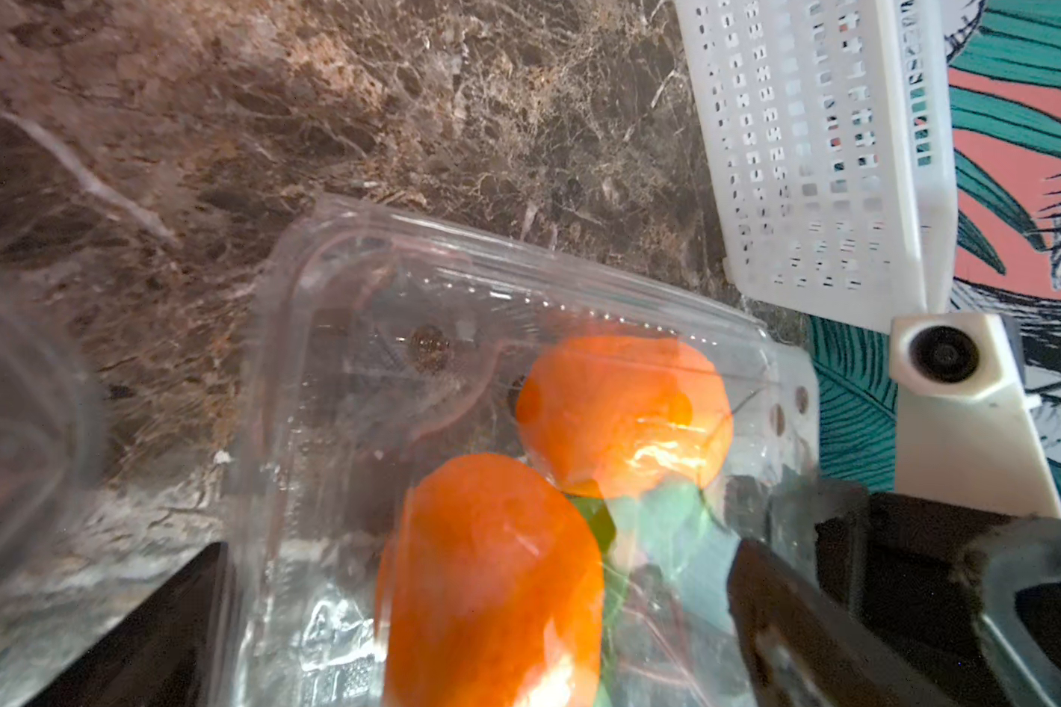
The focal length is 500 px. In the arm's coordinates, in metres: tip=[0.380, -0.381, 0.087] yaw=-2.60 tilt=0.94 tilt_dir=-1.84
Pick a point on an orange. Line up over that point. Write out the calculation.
Orange: at (479, 682)
Where the gripper would land: (316, 495)
Gap right in the picture ~ 0.004 m
Gap up in the picture ~ -0.021 m
Picture right, in the arm's axes = (cos(yaw), sin(yaw)) = (cos(-2.60), sin(-2.60)) = (-0.857, -0.516)
Picture up, in the arm's axes = (-sin(yaw), cos(yaw)) = (0.516, -0.857)
Move = gap right * picture right + gap up * picture up = 0.004 * (-0.857, -0.516) + (-0.021) * (0.516, -0.857) = (-0.014, 0.016) m
New position = tip + move = (0.380, -0.381) + (-0.014, 0.016) = (0.366, -0.365) m
Distance to move = sqrt((-0.014)**2 + 0.016**2) = 0.021 m
Lined up before the move (within 0.02 m)? 0.021 >= 0.02, so no
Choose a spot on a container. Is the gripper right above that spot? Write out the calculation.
Container: at (414, 315)
Where the gripper would land: (316, 495)
Gap right in the picture ~ 0.032 m
Gap up in the picture ~ 0.049 m
Picture right, in the arm's axes = (cos(yaw), sin(yaw)) = (cos(-2.60), sin(-2.60)) = (-0.857, -0.516)
Picture up, in the arm's axes = (-sin(yaw), cos(yaw)) = (0.516, -0.857)
Move = gap right * picture right + gap up * picture up = 0.032 * (-0.857, -0.516) + 0.049 * (0.516, -0.857) = (-0.002, -0.059) m
New position = tip + move = (0.380, -0.381) + (-0.002, -0.059) = (0.378, -0.440) m
Distance to move = sqrt((-0.002)**2 + (-0.059)**2) = 0.059 m
Lined up (within 0.02 m)? 0.059 >= 0.02, so no
